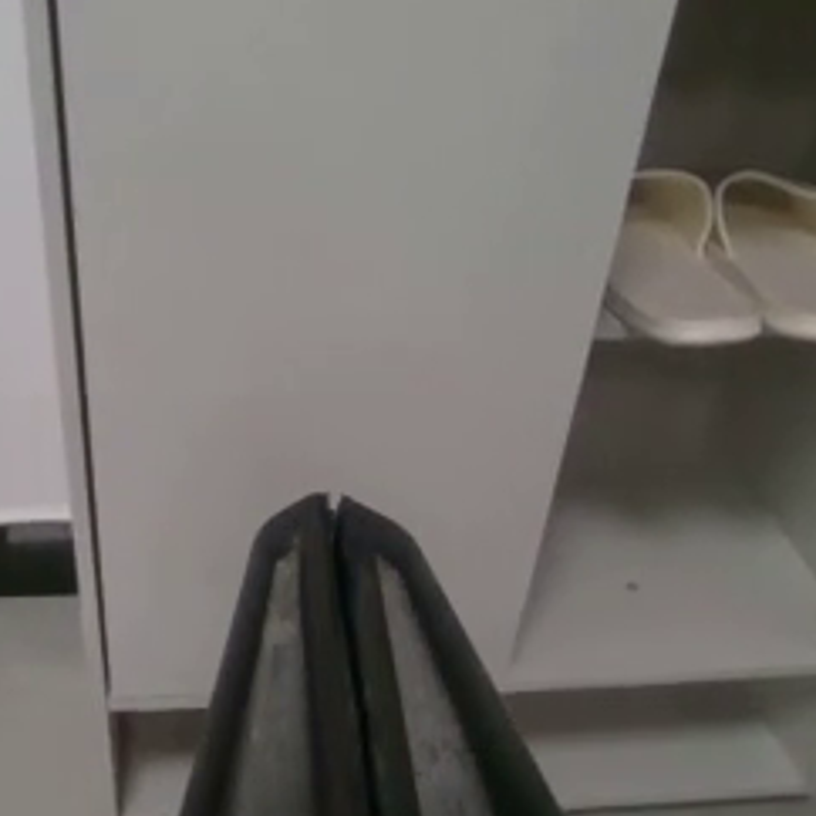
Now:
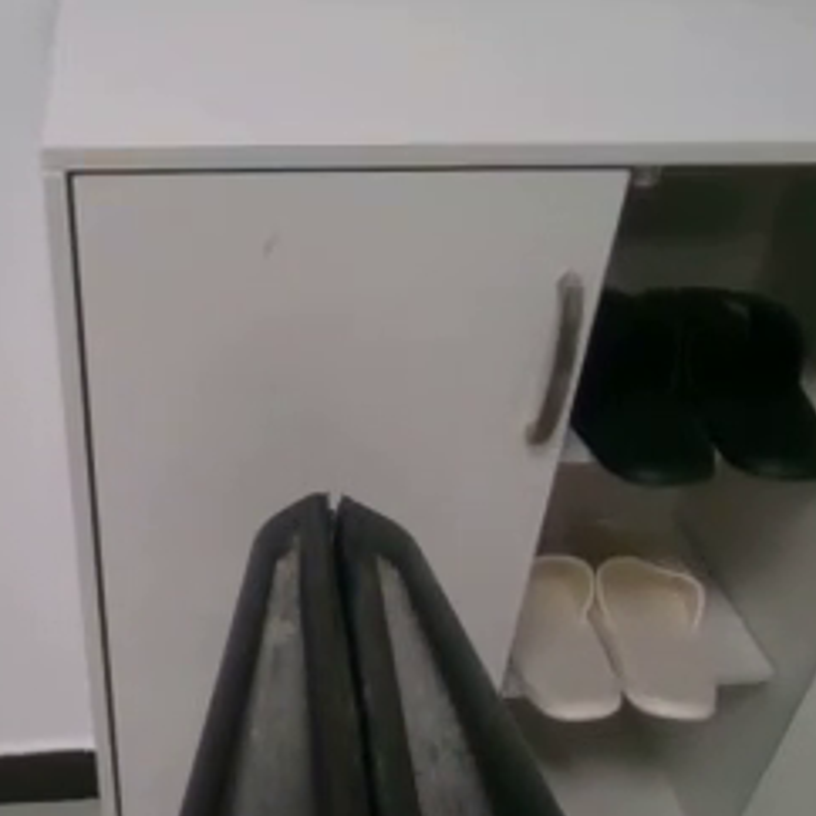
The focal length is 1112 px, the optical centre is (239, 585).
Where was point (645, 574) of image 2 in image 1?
[777, 199]
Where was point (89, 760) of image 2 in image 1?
[67, 543]
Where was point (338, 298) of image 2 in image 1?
out of view
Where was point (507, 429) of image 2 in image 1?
out of view
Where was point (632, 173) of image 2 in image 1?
out of view
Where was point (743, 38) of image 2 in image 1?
out of view
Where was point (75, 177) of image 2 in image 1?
out of view
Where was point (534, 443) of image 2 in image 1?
out of view
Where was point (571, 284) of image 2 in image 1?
out of view
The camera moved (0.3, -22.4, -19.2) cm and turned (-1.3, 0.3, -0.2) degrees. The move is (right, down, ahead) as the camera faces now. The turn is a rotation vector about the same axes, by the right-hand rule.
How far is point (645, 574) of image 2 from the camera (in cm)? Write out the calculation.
Match in image 1: (777, 199)
Lens distortion: small
Without the rotation = (777, 199) rotated by (1.3, -0.3, 0.2) degrees = (776, 173)
Shift in y = 173 - 574 = -401 px
Pixels from centre = 173 - 585 = -412 px
Depth = (focal length · move down - pixels from centre · move ahead) / shift = (1112 · (-22.4) - (-412) · (-19.2)) / (-401) = (-24908.8 - 7910.4) / (-401) = -32819.2 / (-401) = 81.8 cm
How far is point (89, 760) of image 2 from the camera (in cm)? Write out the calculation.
Match in image 1: (67, 543)
Lens distortion: small
Without the rotation = (67, 543) rotated by (1.3, -0.3, 0.2) degrees = (61, 517)
Shift in y = 517 - 760 = -243 px
Pixels from centre = 517 - 585 = -68 px
Depth = (focal length · move down - pixels from centre · move ahead) / shift = (1112 · (-22.4) - (-68) · (-19.2)) / (-243) = (-24908.8 - 1305.6) / (-243) = -26214.4 / (-243) = 107.9 cm
